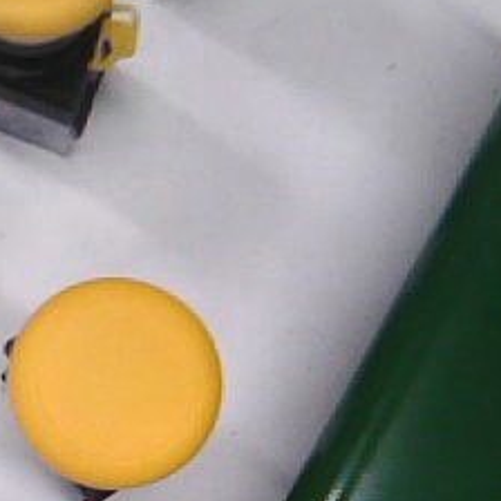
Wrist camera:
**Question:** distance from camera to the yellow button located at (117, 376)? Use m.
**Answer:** 0.195 m

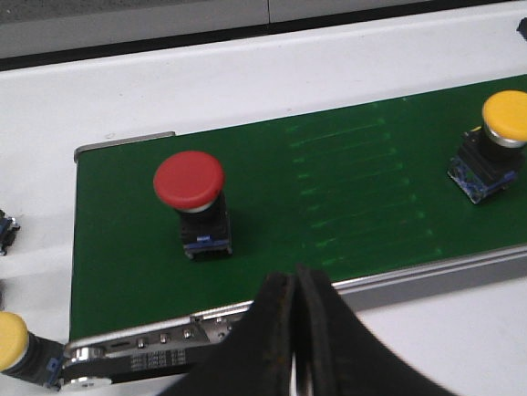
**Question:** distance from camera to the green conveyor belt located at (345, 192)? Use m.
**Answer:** 0.328 m

